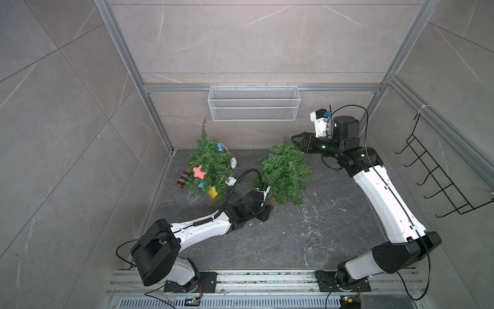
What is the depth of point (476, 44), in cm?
57.0
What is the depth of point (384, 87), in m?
0.927
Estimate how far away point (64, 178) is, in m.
0.564
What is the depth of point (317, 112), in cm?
62.5
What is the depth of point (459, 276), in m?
0.618
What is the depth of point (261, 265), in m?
0.798
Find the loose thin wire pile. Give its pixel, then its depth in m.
(314, 235), 0.873 m
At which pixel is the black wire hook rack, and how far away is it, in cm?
(462, 206), 59.6 cm
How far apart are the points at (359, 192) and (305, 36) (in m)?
0.822
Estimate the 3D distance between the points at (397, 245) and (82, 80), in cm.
101.4
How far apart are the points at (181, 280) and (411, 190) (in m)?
0.975
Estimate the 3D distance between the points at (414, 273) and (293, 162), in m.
0.690
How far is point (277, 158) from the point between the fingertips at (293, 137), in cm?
9.9
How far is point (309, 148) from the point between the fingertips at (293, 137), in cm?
10.7
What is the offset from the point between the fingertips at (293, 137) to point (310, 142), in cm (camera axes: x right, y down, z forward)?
3.1, 2.9, -9.8
